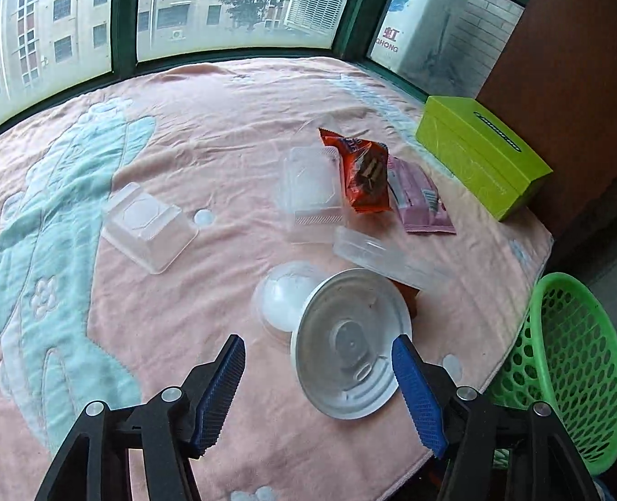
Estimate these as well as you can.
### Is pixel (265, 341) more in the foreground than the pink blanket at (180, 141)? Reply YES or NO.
YES

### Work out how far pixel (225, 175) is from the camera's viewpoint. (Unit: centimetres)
28

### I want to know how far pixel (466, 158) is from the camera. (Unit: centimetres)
36

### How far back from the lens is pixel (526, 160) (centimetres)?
31

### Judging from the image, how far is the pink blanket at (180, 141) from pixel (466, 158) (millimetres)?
395

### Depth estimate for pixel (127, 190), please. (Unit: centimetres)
21

